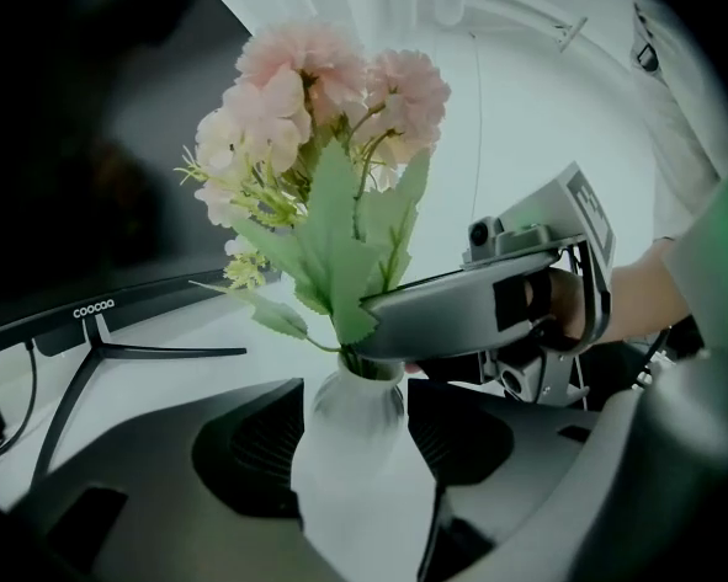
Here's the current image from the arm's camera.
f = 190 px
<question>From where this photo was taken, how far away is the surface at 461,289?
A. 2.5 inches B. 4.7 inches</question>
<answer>A.</answer>
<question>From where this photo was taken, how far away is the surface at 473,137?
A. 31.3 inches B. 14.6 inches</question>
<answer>A.</answer>
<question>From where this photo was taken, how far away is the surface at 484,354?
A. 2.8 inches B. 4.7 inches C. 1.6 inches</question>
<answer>B.</answer>
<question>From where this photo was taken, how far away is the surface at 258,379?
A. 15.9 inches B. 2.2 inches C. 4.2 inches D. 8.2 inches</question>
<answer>D.</answer>
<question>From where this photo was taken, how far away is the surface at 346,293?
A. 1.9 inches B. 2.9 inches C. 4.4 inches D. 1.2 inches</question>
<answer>B.</answer>
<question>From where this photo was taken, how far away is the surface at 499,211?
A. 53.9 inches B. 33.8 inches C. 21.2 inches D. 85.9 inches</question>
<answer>B.</answer>
